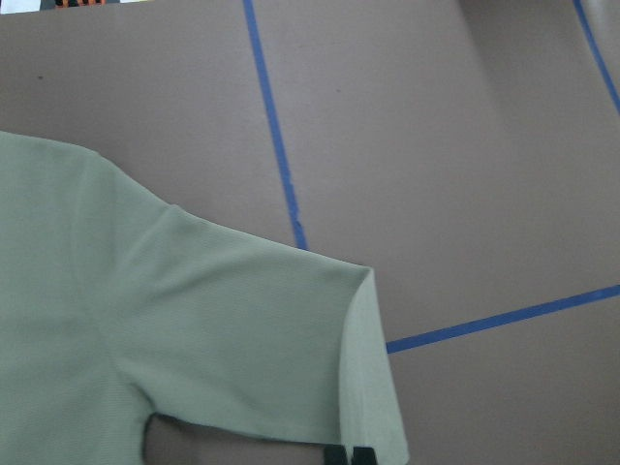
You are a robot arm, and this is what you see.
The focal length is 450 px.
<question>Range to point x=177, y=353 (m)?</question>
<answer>0.380 m.</answer>
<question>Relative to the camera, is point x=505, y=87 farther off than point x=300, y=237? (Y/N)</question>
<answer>Y.</answer>
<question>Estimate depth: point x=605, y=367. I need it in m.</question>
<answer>0.423 m.</answer>
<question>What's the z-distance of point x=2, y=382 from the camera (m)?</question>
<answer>0.356 m.</answer>
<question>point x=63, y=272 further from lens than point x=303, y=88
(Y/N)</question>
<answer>N.</answer>
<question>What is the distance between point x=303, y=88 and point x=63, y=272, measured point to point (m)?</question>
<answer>0.287 m.</answer>
